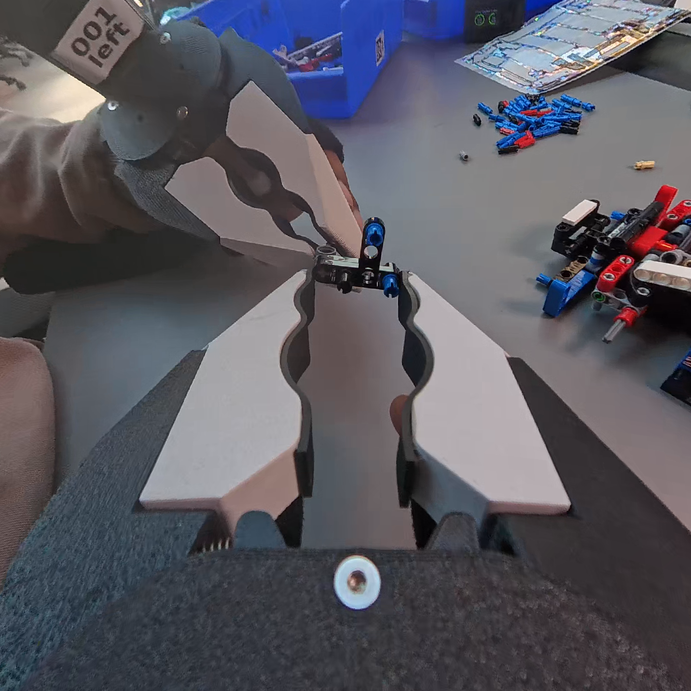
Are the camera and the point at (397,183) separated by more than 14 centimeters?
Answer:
Yes.
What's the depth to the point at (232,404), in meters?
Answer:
It's 0.082 meters away.
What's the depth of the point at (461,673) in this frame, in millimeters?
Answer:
The camera is 45 millimeters from the point at (461,673).
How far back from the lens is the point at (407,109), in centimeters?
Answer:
That's 40.2 centimeters.
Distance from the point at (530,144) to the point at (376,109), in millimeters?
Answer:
My estimate is 184 millimeters.
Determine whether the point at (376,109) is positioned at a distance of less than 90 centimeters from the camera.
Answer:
Yes.
